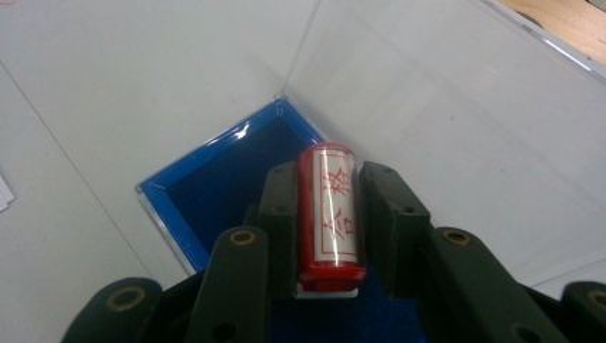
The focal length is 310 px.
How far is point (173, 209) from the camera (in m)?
0.137
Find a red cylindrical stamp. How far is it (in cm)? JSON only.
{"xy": [333, 266], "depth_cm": 7.9}
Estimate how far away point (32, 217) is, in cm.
14.6
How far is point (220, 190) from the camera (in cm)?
14.2
